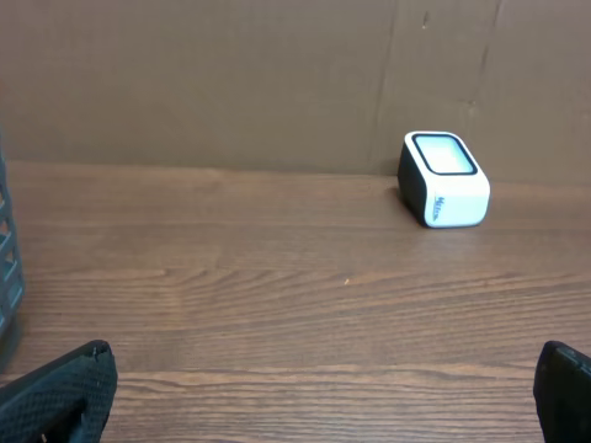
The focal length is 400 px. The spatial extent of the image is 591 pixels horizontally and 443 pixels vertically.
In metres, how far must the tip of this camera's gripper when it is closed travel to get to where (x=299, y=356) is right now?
0.23

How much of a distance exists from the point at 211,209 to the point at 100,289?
0.17m

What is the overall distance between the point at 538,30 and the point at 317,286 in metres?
0.49

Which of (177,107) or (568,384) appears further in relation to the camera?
(177,107)

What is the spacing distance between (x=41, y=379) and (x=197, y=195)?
478 mm

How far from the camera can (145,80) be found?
1.868 feet

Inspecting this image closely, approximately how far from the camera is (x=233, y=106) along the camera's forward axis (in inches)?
23.20

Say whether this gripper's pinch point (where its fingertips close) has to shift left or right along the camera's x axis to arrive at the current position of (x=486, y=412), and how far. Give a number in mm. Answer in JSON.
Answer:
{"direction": "right", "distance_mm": 132}

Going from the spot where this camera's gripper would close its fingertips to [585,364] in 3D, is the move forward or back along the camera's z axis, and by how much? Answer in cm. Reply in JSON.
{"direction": "back", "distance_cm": 2.1}

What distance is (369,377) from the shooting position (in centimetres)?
29.8

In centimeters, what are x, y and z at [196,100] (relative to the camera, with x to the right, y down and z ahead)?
(-14.2, -17.4, 58.4)

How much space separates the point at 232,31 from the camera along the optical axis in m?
0.54

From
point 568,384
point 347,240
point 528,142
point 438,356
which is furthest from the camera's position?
point 528,142

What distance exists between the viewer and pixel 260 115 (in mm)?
596

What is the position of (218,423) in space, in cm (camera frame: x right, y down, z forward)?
(-5.0, 13.2, 26.2)

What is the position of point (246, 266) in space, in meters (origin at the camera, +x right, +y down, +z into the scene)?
(-0.049, 0.046, 0.411)

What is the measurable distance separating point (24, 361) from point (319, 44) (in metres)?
0.48

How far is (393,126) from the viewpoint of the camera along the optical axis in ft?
2.00

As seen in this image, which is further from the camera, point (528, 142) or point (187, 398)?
point (528, 142)

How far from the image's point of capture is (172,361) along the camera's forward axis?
304mm

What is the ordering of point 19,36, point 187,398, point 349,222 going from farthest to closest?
point 19,36, point 349,222, point 187,398

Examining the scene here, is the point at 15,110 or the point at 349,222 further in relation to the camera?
the point at 15,110

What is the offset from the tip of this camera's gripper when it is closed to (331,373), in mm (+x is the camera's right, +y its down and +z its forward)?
(23, 81, 205)

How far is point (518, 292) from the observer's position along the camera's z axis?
0.40 meters

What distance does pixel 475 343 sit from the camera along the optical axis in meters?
0.33

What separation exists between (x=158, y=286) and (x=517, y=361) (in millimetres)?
321

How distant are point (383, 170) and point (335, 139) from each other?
0.10 meters
